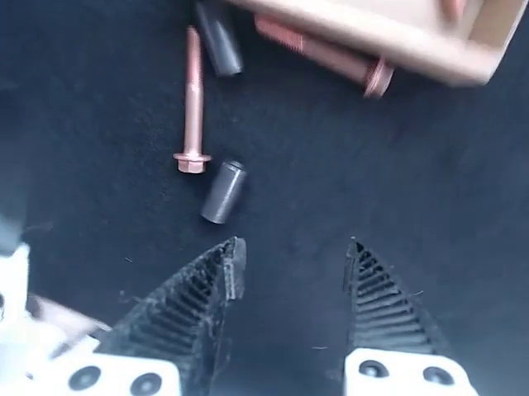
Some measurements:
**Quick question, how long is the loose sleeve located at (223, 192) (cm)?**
3.9cm.

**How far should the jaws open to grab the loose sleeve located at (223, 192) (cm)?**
1.7cm.

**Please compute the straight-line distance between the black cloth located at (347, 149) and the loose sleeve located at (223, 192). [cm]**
7.7cm.

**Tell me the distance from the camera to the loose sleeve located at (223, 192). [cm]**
21.8cm.

